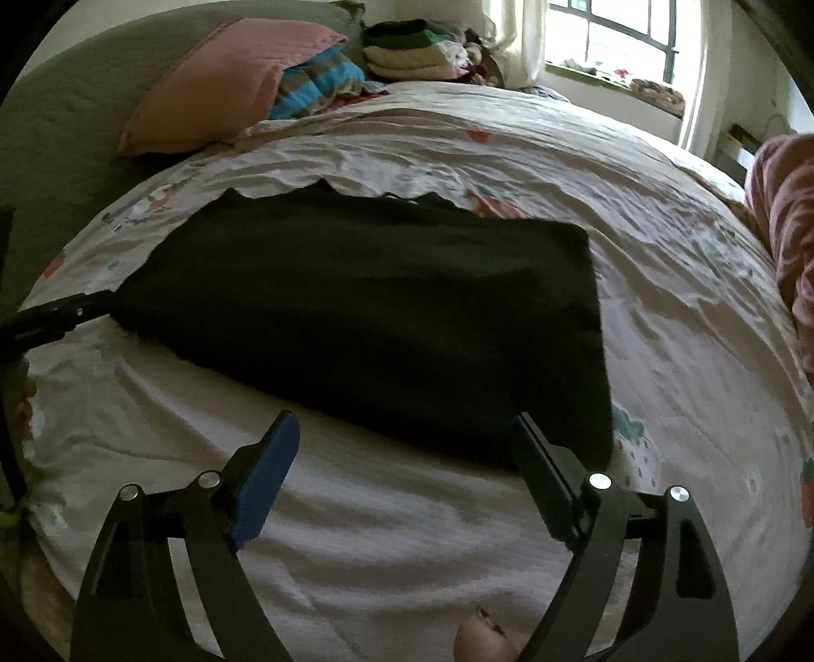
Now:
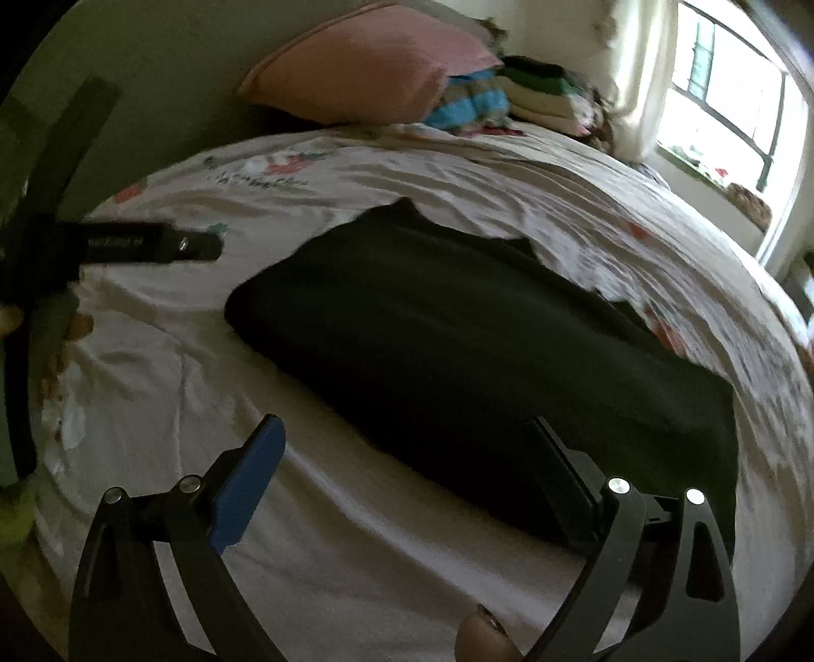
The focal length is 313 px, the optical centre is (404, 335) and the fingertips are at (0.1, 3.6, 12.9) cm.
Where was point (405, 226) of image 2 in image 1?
[227, 209]
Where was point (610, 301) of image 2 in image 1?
[412, 198]
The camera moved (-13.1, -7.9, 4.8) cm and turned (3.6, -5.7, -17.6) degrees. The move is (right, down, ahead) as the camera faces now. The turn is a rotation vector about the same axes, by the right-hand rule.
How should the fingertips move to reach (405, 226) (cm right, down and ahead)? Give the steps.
Match in image 1: (227, 209)
Lens distortion: too large to triangulate
Depth ~ 29.2 cm
Right of the camera ~ 0.0 cm
Down from the camera ~ -10.6 cm
Offset = (right, down, depth) - fingertips = (0.0, -10.6, 29.2) - (0.1, 3.6, 12.9) = (-0.1, -14.2, 16.3) cm
Between the fingers? no
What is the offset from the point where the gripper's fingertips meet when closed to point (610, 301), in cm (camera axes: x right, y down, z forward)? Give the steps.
Match in image 1: (412, 198)
Lens distortion: too large to triangulate
Depth ~ 27.1 cm
Right of the camera ~ 21.3 cm
Down from the camera ~ -3.5 cm
Offset = (right, down, depth) - fingertips = (21.3, -3.5, 27.1) - (0.1, 3.6, 12.9) = (21.2, -7.1, 14.2) cm
Between the fingers? no
